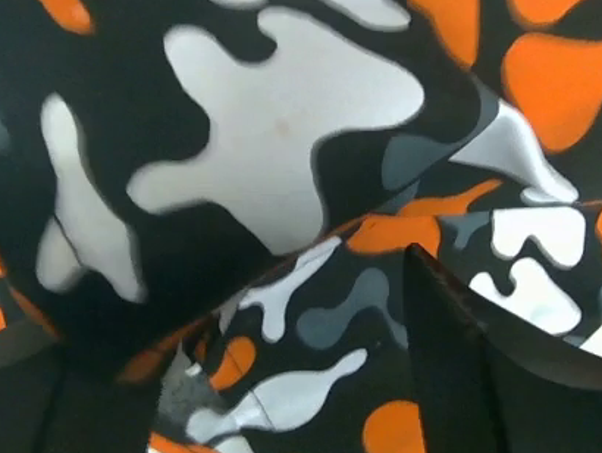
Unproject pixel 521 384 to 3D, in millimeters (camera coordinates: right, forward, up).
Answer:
(25, 65, -18)

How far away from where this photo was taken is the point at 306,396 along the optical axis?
0.647ft

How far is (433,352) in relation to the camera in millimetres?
107

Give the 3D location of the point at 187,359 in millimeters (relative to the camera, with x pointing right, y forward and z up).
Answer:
(-35, 181, -41)

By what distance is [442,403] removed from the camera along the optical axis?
0.10 metres

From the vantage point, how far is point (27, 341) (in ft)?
0.28

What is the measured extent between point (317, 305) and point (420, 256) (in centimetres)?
6.2

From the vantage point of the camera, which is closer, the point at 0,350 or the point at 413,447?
the point at 0,350

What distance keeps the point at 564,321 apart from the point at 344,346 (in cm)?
8.5

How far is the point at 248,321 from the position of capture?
182 mm

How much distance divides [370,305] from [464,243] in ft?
0.12

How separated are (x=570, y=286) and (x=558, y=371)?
0.507 ft

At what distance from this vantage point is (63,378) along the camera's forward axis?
0.08m

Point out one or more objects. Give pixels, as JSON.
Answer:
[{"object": "shorts", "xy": [282, 96]}]

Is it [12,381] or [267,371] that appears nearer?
[12,381]

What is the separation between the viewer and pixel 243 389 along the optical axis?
0.625 feet

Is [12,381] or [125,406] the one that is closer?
[12,381]

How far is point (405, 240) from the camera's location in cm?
18.7
